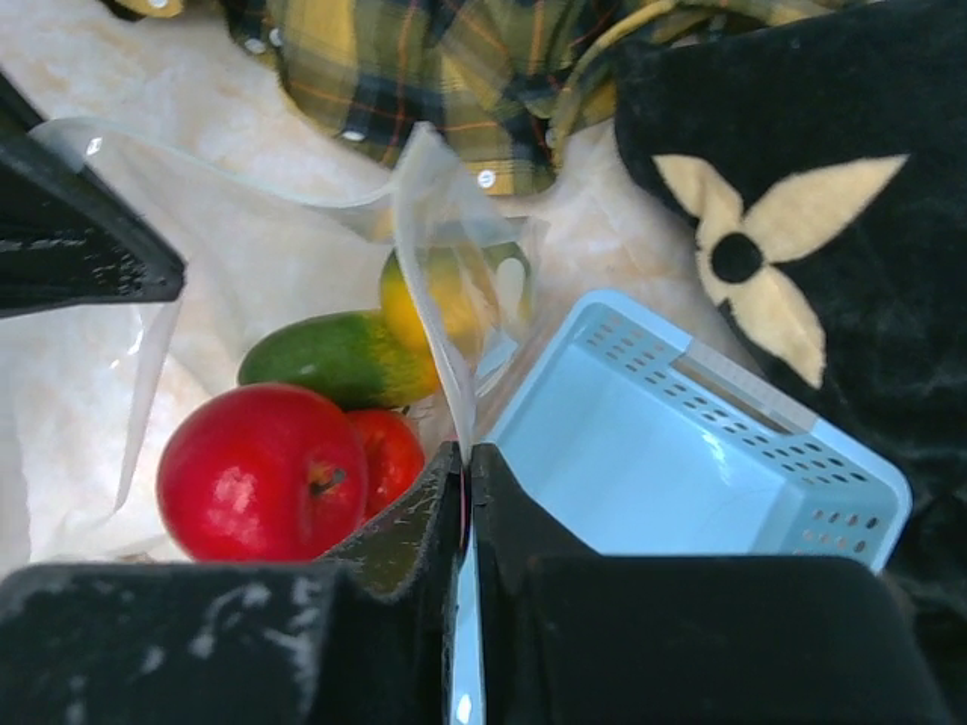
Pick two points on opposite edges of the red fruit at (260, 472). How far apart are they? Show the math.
Physical size ~ 7.6 cm
Endpoints: (159, 472), (366, 472)
Size in pixels = 366 - 159 = 207 px
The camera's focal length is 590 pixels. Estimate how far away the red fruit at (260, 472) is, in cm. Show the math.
Depth = focal length * physical size / size in pixels = 590 * 7.6 / 207 = 21.7 cm
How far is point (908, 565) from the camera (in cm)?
32.3
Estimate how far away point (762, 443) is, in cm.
36.6
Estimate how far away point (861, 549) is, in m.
0.319
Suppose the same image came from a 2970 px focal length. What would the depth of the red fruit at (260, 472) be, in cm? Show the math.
Depth = focal length * physical size / size in pixels = 2970 * 7.6 / 207 = 109.0 cm
